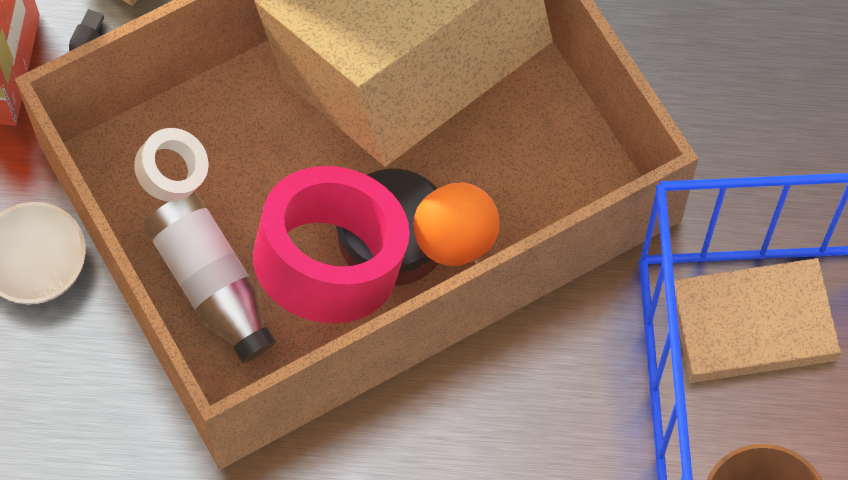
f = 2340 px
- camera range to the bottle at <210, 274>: 6 feet
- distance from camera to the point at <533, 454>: 6 feet
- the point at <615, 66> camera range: 6 feet
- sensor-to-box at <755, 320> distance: 6 feet
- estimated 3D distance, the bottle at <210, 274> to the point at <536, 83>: 1 foot
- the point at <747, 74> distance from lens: 6 feet
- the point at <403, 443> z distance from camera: 6 feet
